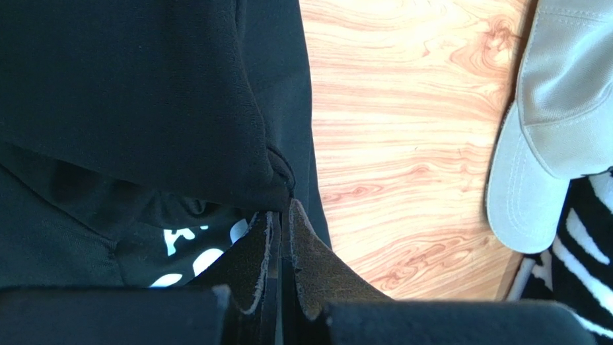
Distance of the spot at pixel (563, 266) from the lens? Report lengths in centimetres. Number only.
47.6
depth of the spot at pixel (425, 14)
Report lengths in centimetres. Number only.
25.5
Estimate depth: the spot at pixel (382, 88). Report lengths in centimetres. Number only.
25.3
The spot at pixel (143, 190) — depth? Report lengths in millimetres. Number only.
158
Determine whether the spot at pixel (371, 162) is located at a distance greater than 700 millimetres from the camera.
no
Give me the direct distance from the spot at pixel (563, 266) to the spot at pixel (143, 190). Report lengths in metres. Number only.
0.472
